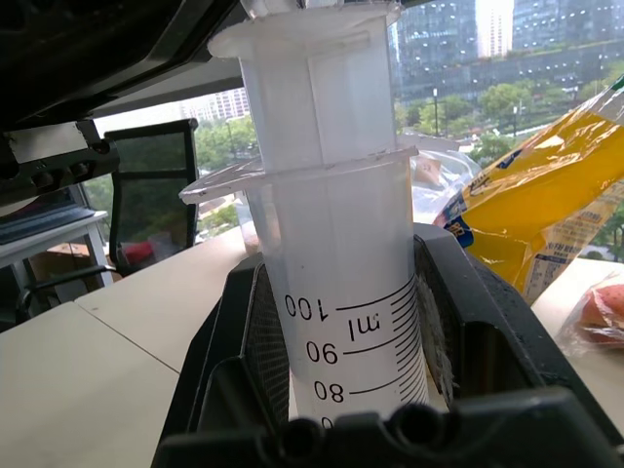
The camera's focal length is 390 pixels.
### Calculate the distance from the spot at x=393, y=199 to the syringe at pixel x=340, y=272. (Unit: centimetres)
It's about 1.8 cm.

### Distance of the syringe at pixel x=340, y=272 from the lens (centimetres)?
Approximately 7.6 cm.

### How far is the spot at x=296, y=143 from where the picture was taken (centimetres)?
7.2 cm from the camera.

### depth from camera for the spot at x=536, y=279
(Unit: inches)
The depth is 10.2 in.

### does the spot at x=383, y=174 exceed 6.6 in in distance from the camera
no

